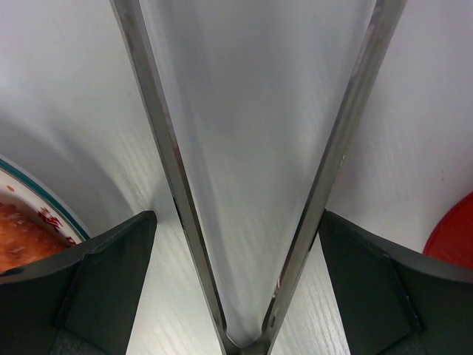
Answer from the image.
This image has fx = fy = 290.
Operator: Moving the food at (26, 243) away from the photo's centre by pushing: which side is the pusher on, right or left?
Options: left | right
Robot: right
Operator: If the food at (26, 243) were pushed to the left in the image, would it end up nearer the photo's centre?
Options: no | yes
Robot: no
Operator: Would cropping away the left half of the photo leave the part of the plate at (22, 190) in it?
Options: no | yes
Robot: no
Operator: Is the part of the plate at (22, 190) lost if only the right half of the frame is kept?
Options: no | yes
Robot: yes
